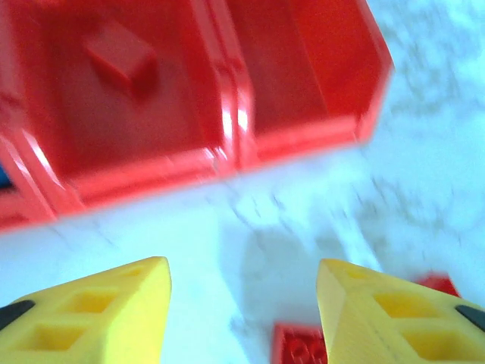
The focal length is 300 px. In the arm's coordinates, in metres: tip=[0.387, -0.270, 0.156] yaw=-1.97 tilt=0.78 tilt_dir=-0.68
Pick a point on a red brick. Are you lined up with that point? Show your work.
Red brick: at (117, 53)
Spot straight below the gripper: (197, 258)
Error right in the picture ≈ -0.067 m
Error up in the picture ≈ 0.144 m
Picture right, in the arm's axes = (cos(yaw), sin(yaw)) = (cos(-1.97), sin(-1.97)) = (-0.389, -0.921)
Picture up, in the arm's axes = (-sin(yaw), cos(yaw)) = (0.921, -0.389)
Move = error right × picture right + error up × picture up = -0.067 × (-0.389, -0.921) + 0.144 × (0.921, -0.389) = (0.159, 0.006) m
New position = tip + move = (0.387, -0.270) + (0.159, 0.006) = (0.546, -0.264) m
Distance to move = √(0.159² + 0.006²) = 0.159 m
Lined up (within 0.02 m)? 0.159 ≥ 0.02, so no
